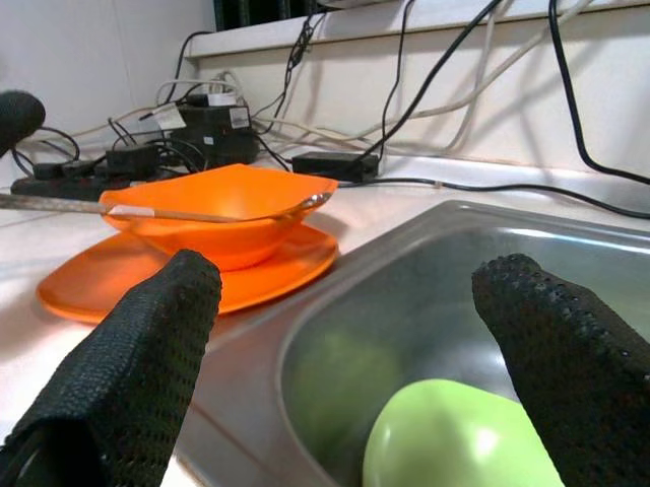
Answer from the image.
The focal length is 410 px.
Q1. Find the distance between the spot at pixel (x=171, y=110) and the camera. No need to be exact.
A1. ~730mm.

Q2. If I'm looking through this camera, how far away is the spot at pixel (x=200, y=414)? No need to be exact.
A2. ~199mm.

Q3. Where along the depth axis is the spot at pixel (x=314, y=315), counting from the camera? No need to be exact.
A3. ~301mm.

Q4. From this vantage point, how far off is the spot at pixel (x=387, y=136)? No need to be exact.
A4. ~544mm.

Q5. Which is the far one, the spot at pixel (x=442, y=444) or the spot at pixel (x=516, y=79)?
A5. The spot at pixel (x=516, y=79).

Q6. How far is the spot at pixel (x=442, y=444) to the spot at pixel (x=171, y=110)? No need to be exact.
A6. ~675mm.

